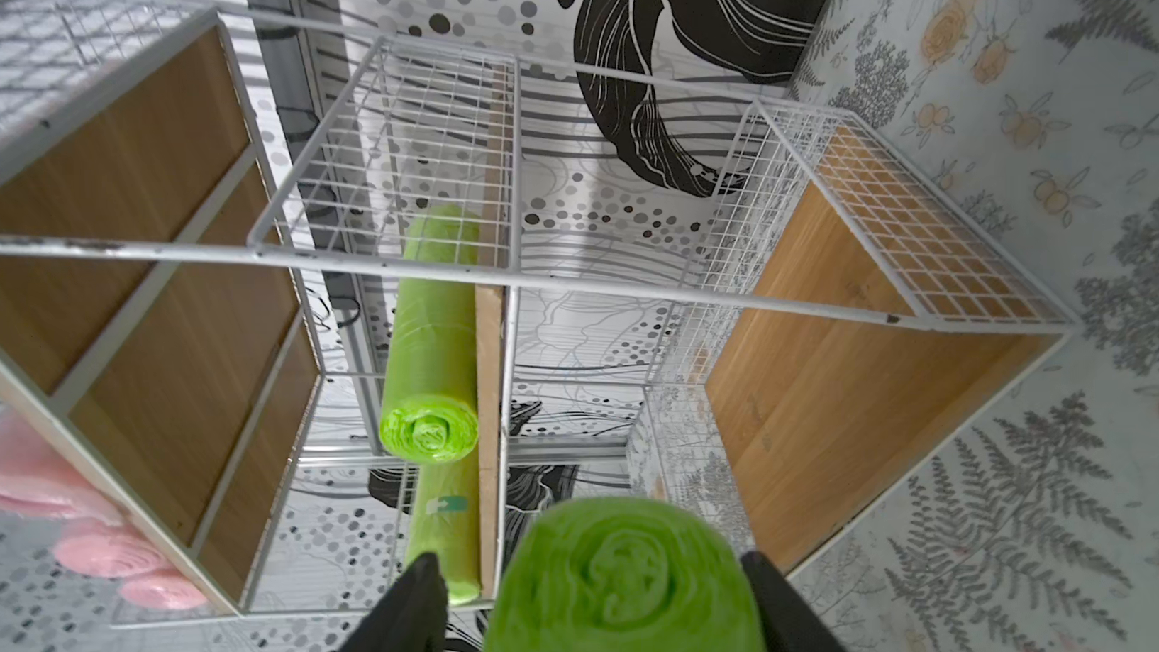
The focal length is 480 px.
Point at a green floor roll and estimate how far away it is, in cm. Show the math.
Pixel: (626, 644)
Opposite edges: (492, 614), (757, 614)
Size in pixels = 757 - 492 = 265 px
Actual size: about 4.2 cm
Depth = focal length * actual size / size in pixels = 480 * 4.2 / 265 = 7.6 cm
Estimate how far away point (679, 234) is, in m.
0.568
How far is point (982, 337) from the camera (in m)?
0.233
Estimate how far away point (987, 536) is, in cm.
24.0
